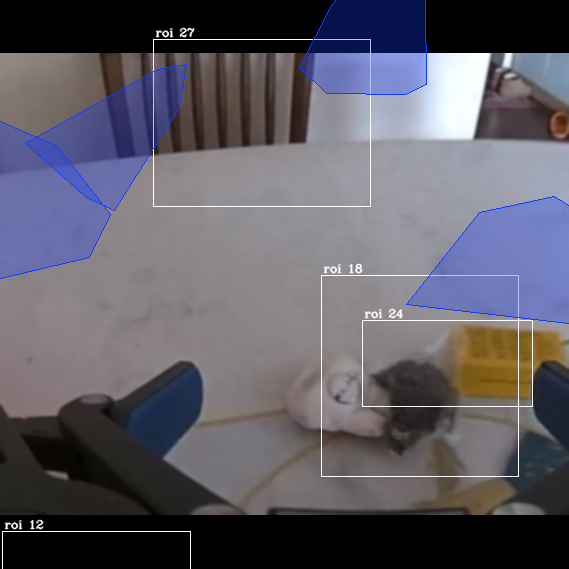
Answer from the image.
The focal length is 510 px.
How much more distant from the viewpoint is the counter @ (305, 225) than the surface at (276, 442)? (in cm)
14.3 cm

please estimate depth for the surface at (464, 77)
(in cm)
125.3 cm

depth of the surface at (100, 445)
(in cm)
8.3 cm

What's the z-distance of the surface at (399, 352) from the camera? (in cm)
32.3 cm

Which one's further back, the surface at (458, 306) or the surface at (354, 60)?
the surface at (354, 60)

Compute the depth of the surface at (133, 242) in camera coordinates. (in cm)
40.2 cm

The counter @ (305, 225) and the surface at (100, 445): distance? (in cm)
34.8 cm

